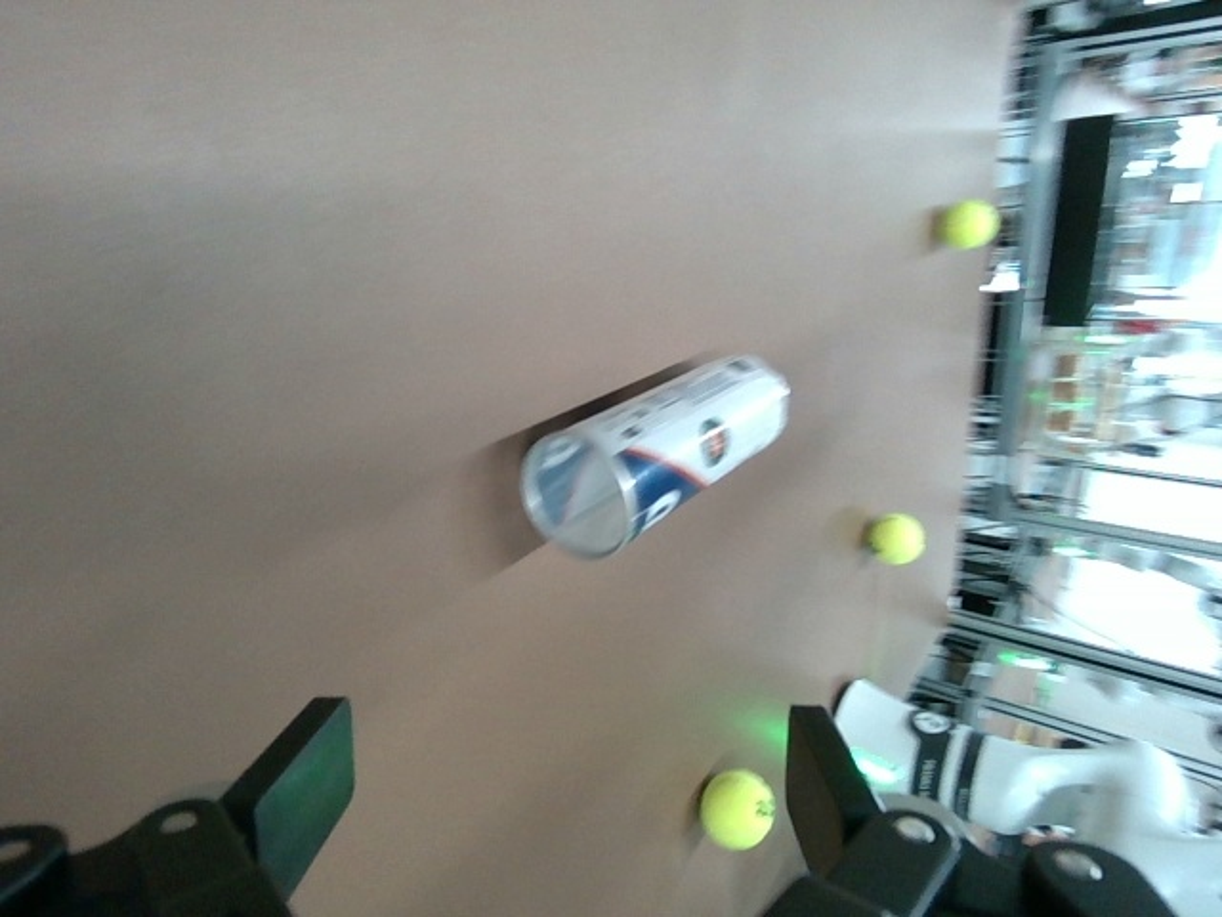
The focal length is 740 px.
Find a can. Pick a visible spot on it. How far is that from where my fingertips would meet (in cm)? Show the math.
Where the fingertips would meet: pixel (570, 746), depth ≈ 16.4 cm
Can: pixel (659, 455), depth ≈ 41.7 cm
Forward = object depth − fingertip depth = 41.7 − 16.4 = 25.3 cm
Right of the fingertips ≈ 3.4 cm
Down from the fingertips ≈ -6.8 cm
Distance = √(forward² + right² + down²) = √(25.3² + 3.4² + (-6.8)²) = 26.4 cm
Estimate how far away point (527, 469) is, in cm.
42.2
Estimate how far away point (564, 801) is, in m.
0.510
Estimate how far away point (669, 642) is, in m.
0.596
